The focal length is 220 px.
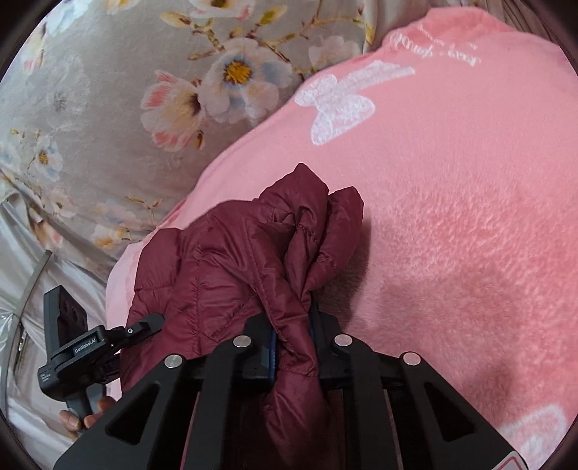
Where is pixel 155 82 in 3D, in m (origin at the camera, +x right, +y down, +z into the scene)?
(-0.288, -0.342, 0.321)

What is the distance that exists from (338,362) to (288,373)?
20 millimetres

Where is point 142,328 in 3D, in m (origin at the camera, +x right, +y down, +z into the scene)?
(-0.132, 0.077, 0.157)

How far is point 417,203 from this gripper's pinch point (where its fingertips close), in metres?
0.110

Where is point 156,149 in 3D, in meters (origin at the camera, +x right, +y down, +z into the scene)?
(-0.333, -0.230, 0.449)

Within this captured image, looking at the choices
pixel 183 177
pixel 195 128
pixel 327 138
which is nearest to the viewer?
pixel 327 138

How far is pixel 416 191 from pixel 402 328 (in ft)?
0.320

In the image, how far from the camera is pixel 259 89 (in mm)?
421

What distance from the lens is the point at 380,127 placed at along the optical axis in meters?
0.207

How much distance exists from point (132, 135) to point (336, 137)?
474 millimetres

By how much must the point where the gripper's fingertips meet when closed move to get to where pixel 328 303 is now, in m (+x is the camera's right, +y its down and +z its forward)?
(0.025, 0.005, 0.019)

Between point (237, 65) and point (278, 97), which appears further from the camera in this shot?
point (278, 97)

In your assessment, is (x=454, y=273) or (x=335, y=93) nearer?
(x=454, y=273)

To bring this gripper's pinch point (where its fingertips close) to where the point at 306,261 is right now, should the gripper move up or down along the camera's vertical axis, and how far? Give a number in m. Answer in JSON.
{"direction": "up", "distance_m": 0.027}

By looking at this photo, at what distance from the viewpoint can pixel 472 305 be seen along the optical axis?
0.083 meters

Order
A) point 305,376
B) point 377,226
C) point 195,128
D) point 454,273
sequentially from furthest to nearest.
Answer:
point 195,128, point 377,226, point 454,273, point 305,376

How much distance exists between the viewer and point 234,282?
130 mm

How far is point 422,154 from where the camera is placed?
0.154 metres

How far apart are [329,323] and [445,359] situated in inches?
2.61

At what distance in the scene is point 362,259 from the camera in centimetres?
14.8

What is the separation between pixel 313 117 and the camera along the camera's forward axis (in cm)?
33.2

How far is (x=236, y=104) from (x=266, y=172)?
0.256 metres

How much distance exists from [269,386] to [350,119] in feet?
0.974

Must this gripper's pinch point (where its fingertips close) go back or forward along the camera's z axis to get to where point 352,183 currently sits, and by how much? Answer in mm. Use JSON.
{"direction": "forward", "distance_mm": 65}

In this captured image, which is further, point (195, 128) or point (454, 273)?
point (195, 128)

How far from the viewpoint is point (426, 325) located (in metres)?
0.098

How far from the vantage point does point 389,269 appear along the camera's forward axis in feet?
0.429
